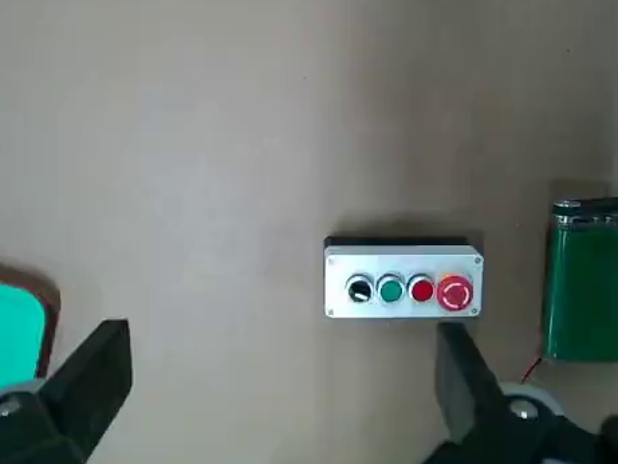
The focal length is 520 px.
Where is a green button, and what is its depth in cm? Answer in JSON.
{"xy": [390, 291], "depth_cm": 55.2}
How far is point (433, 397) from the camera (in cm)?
65.4
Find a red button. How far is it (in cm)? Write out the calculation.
Location: (453, 288)
Endpoints: (437, 293), (472, 293)
Size in the image = 472 - 437 = 35 px
Actual size ~ 3.7 cm
Depth = focal length * actual size / size in the image = 520 * 3.7 / 35 = 55.0 cm
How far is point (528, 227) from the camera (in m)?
0.622
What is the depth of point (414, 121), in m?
0.602
